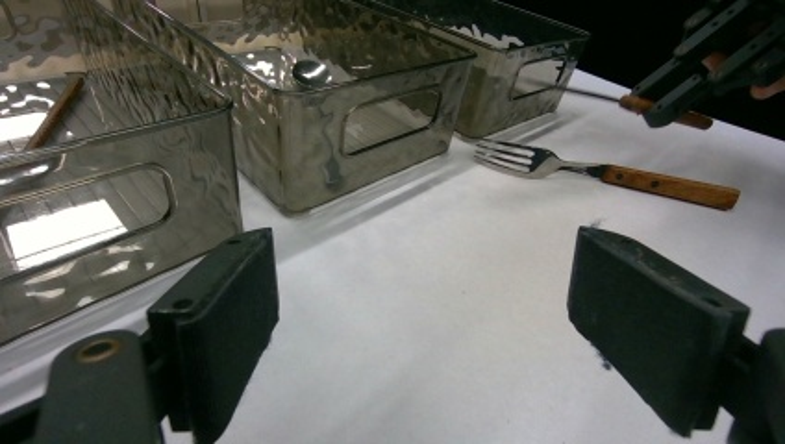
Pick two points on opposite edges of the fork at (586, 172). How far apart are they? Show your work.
Real span ≈ 20.1 cm
Opposite edges: (477, 152), (735, 200)
Apparent span = √((735 - 477)² + (200 - 152)²) = 262 px
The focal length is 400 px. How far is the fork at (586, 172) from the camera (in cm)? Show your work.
Distance from the camera = focal length × real span / apparent span = 400 × 20.1 / 262 = 30.7 cm
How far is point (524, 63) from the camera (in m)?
0.317
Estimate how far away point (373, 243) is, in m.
0.229
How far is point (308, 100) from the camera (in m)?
0.192
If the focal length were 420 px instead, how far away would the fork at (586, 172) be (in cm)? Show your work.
Distance from the camera = focal length × real span / apparent span = 420 × 20.1 / 262 = 32.2 cm
